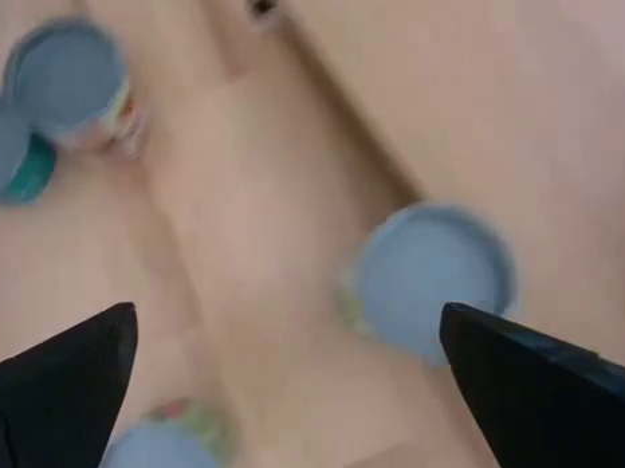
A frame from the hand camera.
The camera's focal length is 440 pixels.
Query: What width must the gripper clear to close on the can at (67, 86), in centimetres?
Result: 5.8 centimetres.
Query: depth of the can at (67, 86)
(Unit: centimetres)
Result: 23.2 centimetres.
